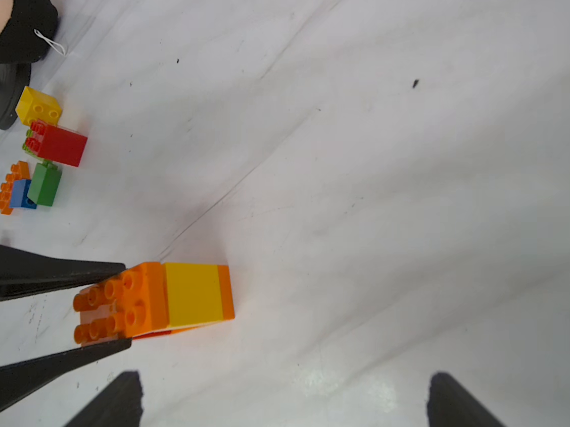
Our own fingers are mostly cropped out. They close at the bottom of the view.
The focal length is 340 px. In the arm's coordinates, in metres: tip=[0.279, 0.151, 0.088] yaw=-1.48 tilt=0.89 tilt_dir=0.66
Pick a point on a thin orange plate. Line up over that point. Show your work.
Thin orange plate: at (225, 290)
Spot straight below the gripper: (379, 359)
Error right in the image ≈ -0.092 m
Error up in the image ≈ 0.030 m
Image right, in the arm's axes = (cos(yaw), sin(yaw)) = (cos(-1.48), sin(-1.48)) = (0.091, -0.996)
Image up, in the arm's axes = (-sin(yaw), cos(yaw)) = (0.996, 0.091)
Move = error right * image right + error up * image up = -0.092 * (0.091, -0.996) + 0.030 * (0.996, 0.091) = (0.022, 0.094) m
Goal = tip + move = (0.279, 0.151) + (0.022, 0.094) = (0.301, 0.245) m
Length of the move = sqrt(0.022^2 + 0.094^2) = 0.097 m
Lined up already (within 0.02 m)? 0.097 >= 0.02, so no
